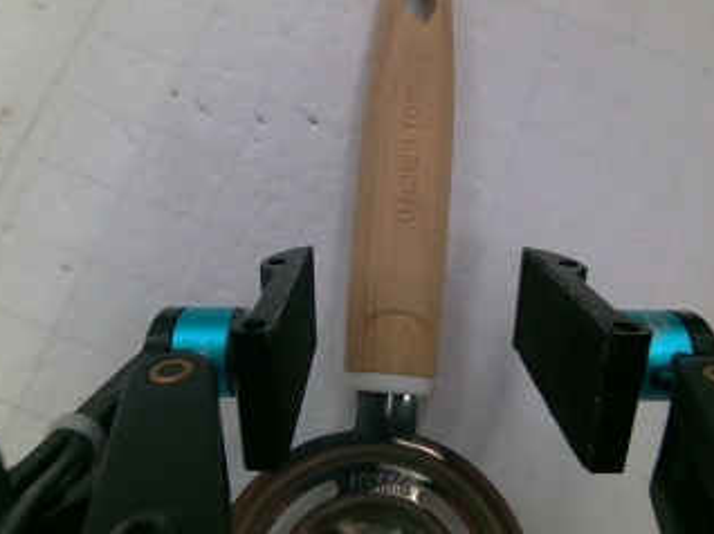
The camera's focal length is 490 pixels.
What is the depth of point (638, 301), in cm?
13.3
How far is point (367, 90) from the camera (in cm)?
13.9
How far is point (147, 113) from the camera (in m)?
0.134
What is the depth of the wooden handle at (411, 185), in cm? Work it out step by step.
True size ≈ 2.3 cm
Opposite edges: (359, 181), (449, 188)
Size in the image = √((449 - 359)² + (188 - 181)²) = 90 px
Distance from the camera = focal length × true size / size in the image = 490 × 2.3 / 90 = 12.5 cm
